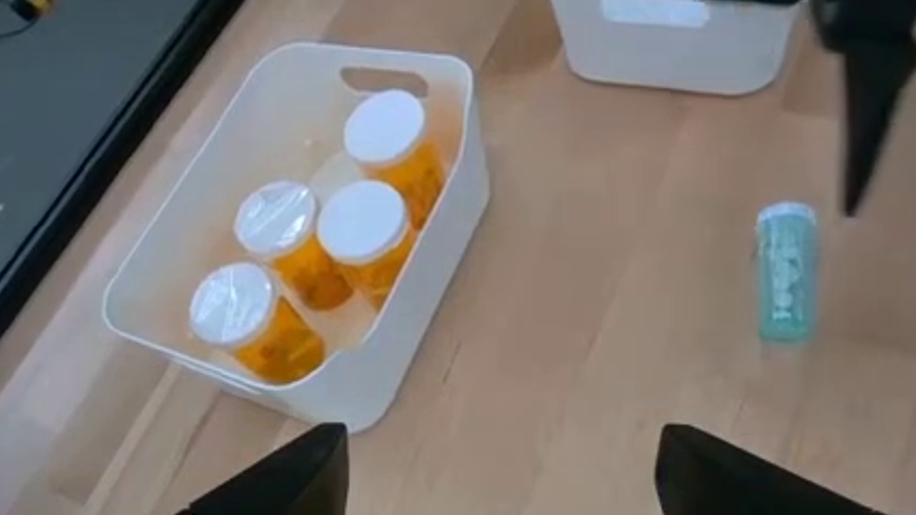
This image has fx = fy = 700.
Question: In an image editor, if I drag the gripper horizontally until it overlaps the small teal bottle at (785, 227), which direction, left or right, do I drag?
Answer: Right.

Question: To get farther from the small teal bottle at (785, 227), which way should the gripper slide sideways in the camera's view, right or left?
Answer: Left.

